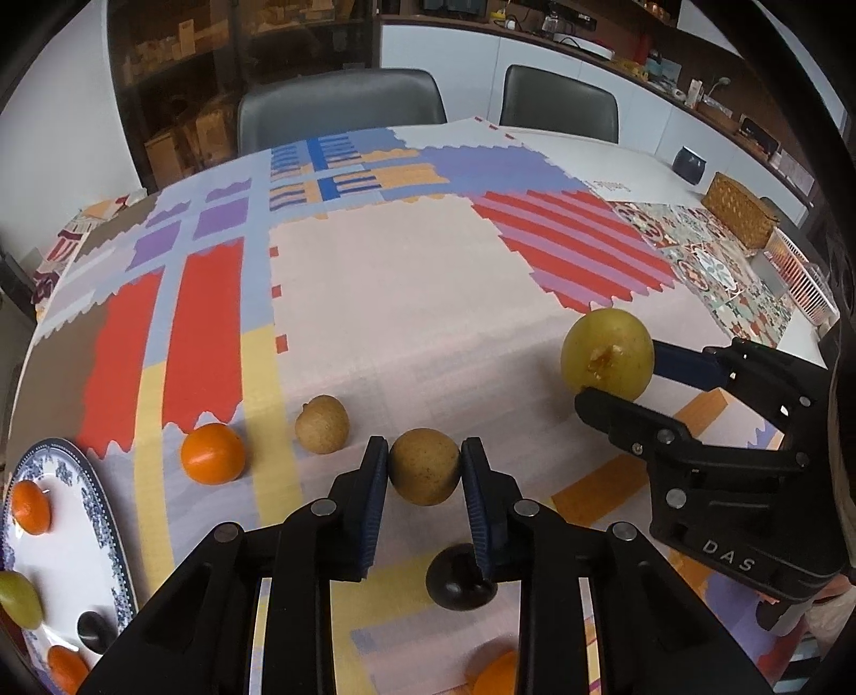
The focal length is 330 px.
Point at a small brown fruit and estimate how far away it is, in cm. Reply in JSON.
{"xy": [424, 466], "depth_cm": 10.5}
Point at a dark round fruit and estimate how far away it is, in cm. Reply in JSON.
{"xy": [458, 580], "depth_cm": 10.5}
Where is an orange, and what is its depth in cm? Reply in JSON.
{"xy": [213, 453], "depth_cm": 12.3}
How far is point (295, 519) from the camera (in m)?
0.071
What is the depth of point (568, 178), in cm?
36.2
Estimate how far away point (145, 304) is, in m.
0.201
